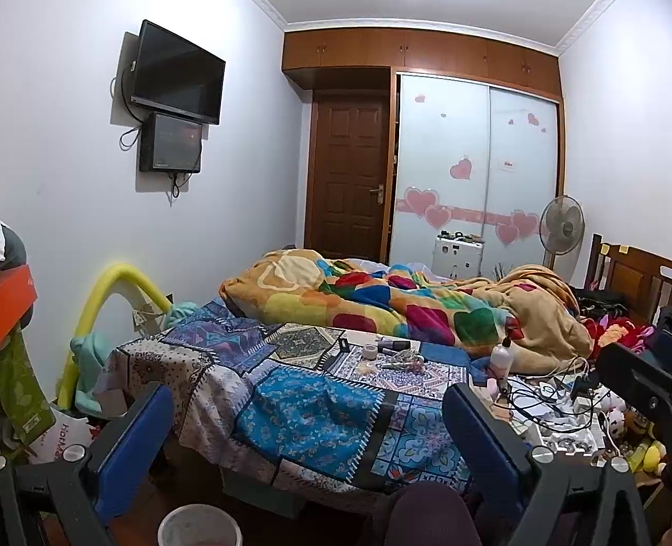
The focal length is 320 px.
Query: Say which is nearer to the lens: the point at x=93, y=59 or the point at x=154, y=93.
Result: the point at x=93, y=59
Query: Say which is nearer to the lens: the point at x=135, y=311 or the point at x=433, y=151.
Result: the point at x=135, y=311
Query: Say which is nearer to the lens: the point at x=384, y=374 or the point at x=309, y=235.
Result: the point at x=384, y=374
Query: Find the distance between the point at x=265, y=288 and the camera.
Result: 1092 millimeters
